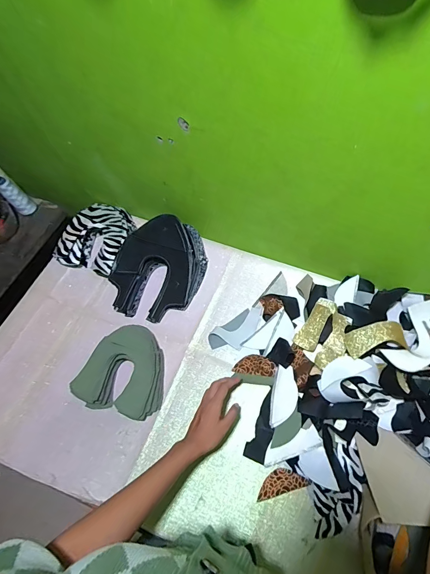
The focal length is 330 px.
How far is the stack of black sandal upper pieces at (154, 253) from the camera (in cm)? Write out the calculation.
Endpoints: (159, 214), (158, 322)
Real size ≈ 25.1 cm
Apparent size = √((159 − 158)² + (322 − 214)²) = 108 px
Distance from the camera = focal length × real size ÷ apparent size = 330 × 25.1 ÷ 108 = 76.7 cm
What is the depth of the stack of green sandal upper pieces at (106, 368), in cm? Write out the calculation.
Endpoints: (134, 324), (134, 420)
Real size ≈ 19.8 cm
Apparent size = 420 − 324 = 96 px
Distance from the camera = focal length × real size ÷ apparent size = 330 × 19.8 ÷ 96 = 68.1 cm
